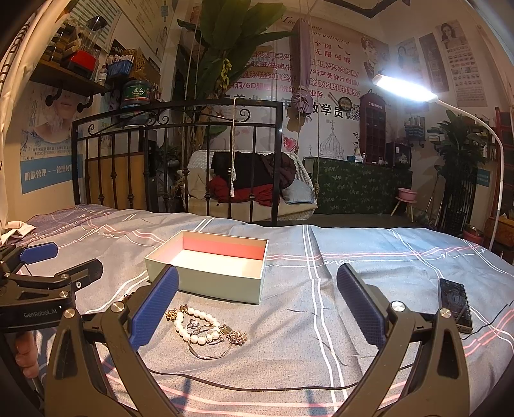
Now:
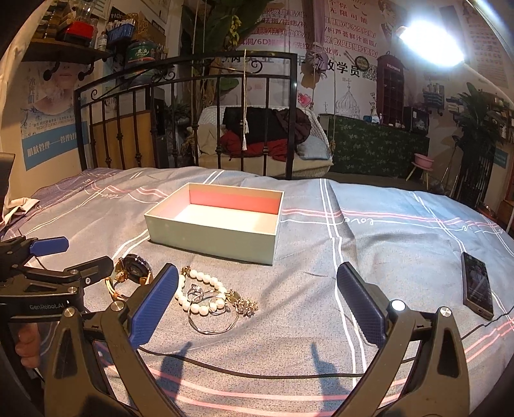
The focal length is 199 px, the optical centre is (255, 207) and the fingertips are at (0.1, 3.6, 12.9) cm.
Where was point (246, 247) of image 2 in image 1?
[235, 289]
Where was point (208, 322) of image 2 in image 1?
[206, 350]
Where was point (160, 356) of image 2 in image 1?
[167, 375]
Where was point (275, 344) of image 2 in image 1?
[263, 365]
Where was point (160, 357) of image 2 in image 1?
[167, 376]
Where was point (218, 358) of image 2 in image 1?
[217, 376]
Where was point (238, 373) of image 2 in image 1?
[233, 388]
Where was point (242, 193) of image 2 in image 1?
[230, 241]
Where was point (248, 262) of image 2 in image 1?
[237, 301]
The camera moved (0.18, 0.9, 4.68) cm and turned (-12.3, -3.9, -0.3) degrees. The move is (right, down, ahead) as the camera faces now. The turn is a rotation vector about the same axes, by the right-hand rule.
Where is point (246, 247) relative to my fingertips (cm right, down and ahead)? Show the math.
Same point in image 1: (235, 289)
Lens distortion: small
Corrected for the turn = (235, 289) rotated by (12.3, 3.9, 0.3) degrees = (249, 242)
Parallax in y = 242 - 247 = -5 px, too small to triangulate
Depth by eye ≈ 24.9 cm
Right of the camera = (x - centre x) · depth / focal length = (246 - 255) · 24.9 / 199 = -1.1 cm
Down from the camera = (y - centre y) · depth / focal length = (247 - 207) · 24.9 / 199 = 5.0 cm
From the fingertips = (right, down, depth) - fingertips = (-1.1, 5.0, 24.9) - (0.1, 3.6, 12.9) = (-1.2, 1.4, 12.0) cm
Would the fingertips close on that exact spot? no
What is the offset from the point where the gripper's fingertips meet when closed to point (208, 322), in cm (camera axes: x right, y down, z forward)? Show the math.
Same point in image 1: (206, 350)
Lens distortion: too large to triangulate
Depth by eye ≈ 16.5 cm
Right of the camera ≈ -4.6 cm
Down from the camera ≈ 11.2 cm
From the fingertips = (right, down, depth) - fingertips = (-4.6, 11.2, 16.5) - (0.1, 3.6, 12.9) = (-4.7, 7.6, 3.6) cm
Would the fingertips close on that exact spot? no
